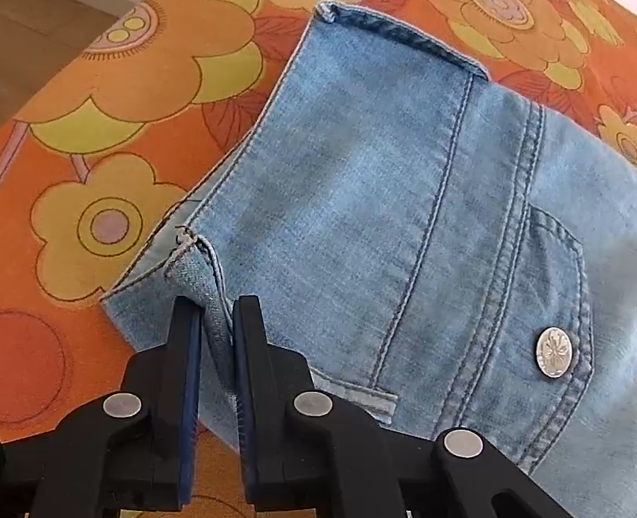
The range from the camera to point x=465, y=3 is 30.9 centimetres.
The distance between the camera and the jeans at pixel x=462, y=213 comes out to 18.3 centimetres.
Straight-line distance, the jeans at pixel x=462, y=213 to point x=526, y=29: 22.5 centimetres.
